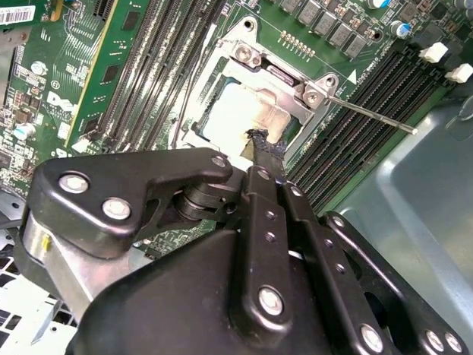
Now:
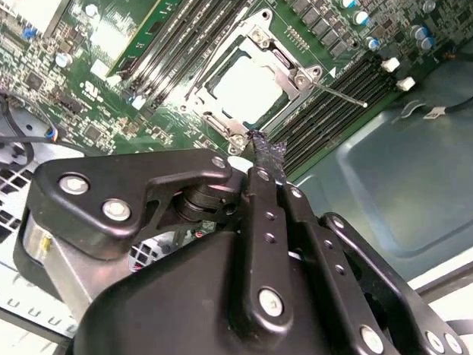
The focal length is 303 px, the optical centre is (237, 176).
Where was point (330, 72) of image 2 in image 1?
[349, 78]
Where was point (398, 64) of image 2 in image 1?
[445, 50]
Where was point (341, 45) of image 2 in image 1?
[358, 42]
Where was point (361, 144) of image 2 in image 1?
[407, 159]
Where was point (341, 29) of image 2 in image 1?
[354, 19]
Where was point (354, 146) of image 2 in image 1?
[398, 163]
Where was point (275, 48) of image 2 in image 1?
[269, 64]
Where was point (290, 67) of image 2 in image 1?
[294, 83]
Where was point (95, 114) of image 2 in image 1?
hidden
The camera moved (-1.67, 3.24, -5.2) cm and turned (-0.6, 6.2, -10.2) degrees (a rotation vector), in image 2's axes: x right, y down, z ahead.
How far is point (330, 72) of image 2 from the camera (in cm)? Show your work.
In image 1: (349, 78)
Lens distortion: small
Corrected for the turn = (349, 78) rotated by (0.6, -6.2, 10.2) degrees = (329, 96)
Parallax in y = 96 − 72 = 24 px
Pixels from centre = 96 − 176 = -80 px
Depth = (focal length × move down − pixels from centre × move ahead) / parallax = (303 × 3.24 − (-80) × (-5.2)) / 24 = (981.72 − 416) / 24 = 565.72 / 24 = 23.6 cm
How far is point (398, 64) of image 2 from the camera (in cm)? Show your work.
In image 1: (445, 50)
Lens distortion: small
Corrected for the turn = (445, 50) rotated by (0.6, -6.2, 10.2) degrees = (418, 89)
Parallax in y = 89 − 64 = 25 px
Pixels from centre = 89 − 176 = -87 px
Depth = (focal length × move down − pixels from centre × move ahead) / parallax = (303 × 3.24 − (-87) × (-5.2)) / 25 = (981.72 − 452.4) / 25 = 529.32 / 25 = 21.2 cm
